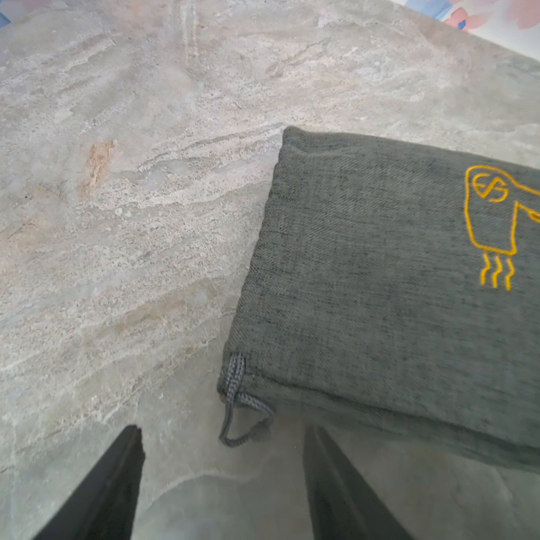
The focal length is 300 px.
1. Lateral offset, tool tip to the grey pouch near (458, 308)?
0.102 meters right
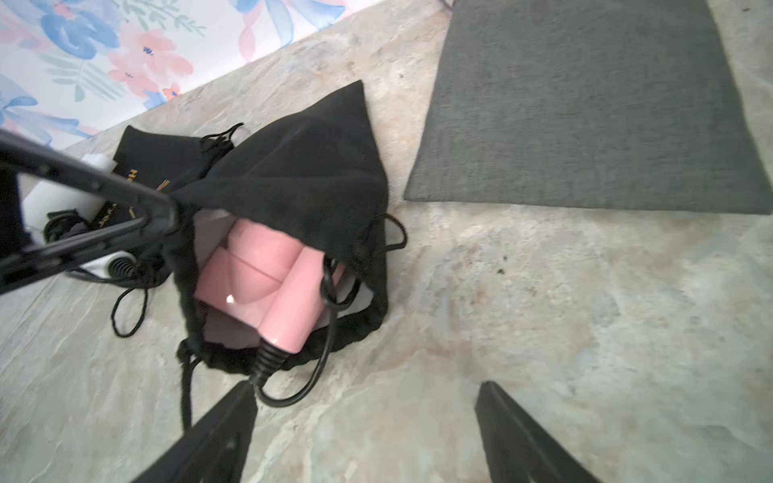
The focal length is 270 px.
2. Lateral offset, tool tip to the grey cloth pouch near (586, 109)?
0.176 meters right
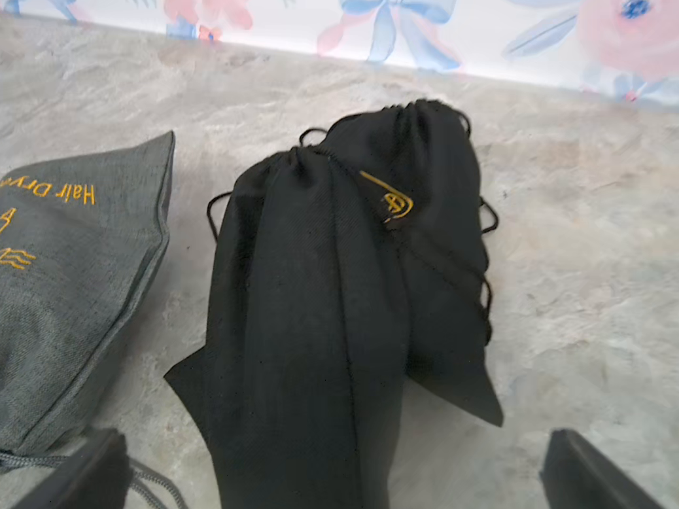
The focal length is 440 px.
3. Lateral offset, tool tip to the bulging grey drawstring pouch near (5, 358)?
0.222 meters left
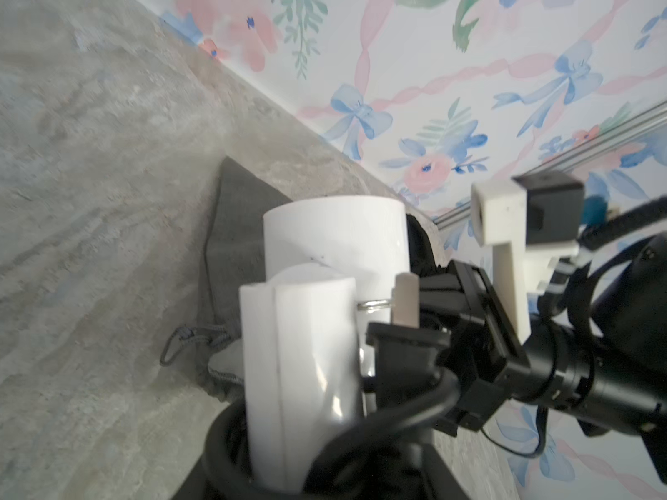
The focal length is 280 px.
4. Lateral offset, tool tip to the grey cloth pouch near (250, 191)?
0.086 meters left
